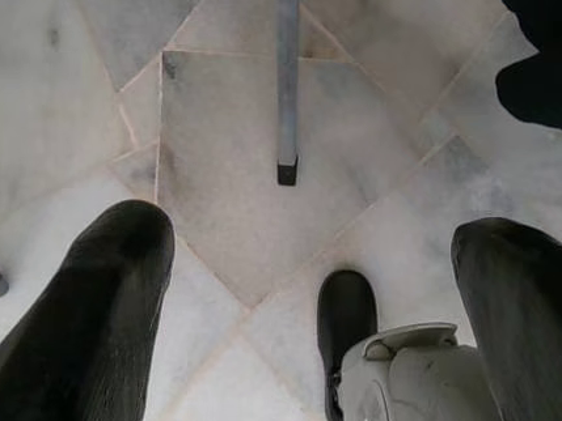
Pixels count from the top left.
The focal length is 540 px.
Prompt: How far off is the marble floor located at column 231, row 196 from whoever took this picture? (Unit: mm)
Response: approx. 647 mm

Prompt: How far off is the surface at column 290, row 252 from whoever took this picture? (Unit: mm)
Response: approx. 641 mm

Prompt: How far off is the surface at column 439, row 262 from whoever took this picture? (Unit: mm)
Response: approx. 633 mm

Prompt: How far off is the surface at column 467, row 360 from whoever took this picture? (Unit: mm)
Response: approx. 249 mm

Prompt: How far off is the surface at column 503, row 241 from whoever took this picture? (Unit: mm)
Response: approx. 87 mm

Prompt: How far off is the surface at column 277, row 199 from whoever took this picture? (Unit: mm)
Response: approx. 645 mm

